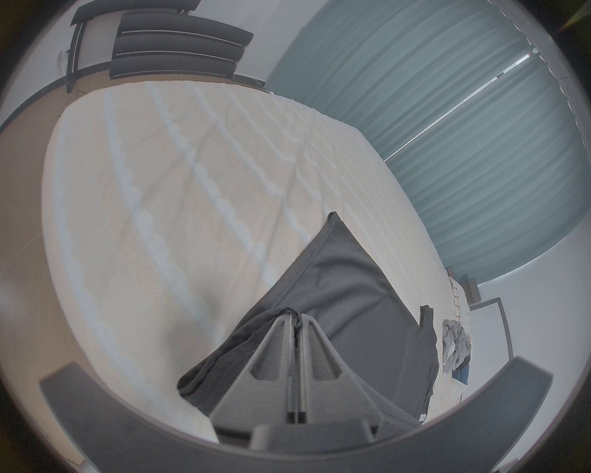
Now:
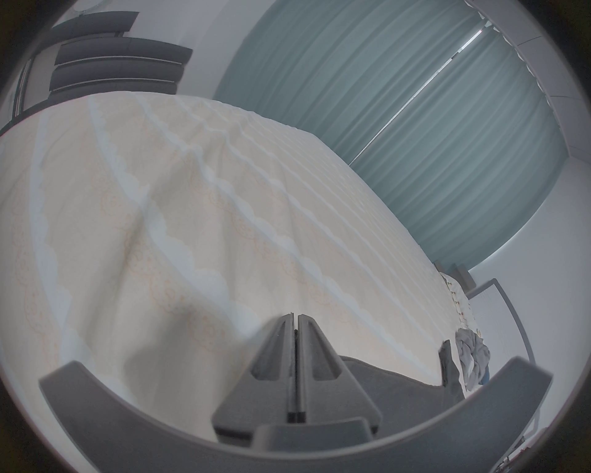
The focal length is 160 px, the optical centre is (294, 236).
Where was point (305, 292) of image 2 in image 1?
[343, 214]
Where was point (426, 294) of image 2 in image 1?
[420, 270]
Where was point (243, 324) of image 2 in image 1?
[324, 211]
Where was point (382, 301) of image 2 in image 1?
[380, 242]
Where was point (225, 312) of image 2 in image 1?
[319, 205]
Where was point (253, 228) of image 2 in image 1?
[325, 184]
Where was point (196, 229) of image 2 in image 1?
[308, 178]
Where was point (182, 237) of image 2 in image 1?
[304, 179]
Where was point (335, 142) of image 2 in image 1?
[375, 137]
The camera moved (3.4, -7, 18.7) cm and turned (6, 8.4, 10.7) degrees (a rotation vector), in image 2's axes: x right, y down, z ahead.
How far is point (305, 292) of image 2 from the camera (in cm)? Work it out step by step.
Same point in image 1: (343, 214)
Lens distortion: small
Corrected for the turn = (343, 214) rotated by (-6, -8.4, -10.7) degrees = (315, 225)
Parallax in y = 225 - 292 = -67 px
Pixels from centre = 225 - 236 = -11 px
Depth = (focal length * move down - pixels from centre * move ahead) / parallax = (160 * (-7) - (-11) * 18.7) / (-67) = (-1120 - (-205.7)) / (-67) = -914.3 / (-67) = 13.6 cm
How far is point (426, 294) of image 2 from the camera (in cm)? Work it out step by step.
Same point in image 1: (420, 270)
Lens distortion: too large to triangulate
Depth ≈ 37.1 cm
